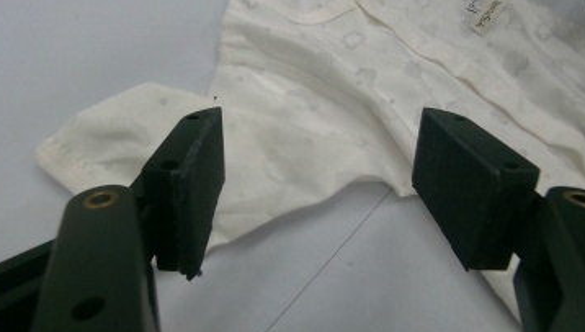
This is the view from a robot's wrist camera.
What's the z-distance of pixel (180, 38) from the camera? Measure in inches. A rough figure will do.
8
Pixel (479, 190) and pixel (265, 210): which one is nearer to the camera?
pixel (479, 190)
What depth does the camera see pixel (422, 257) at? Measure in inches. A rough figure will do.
7
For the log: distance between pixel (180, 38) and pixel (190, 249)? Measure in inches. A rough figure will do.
6
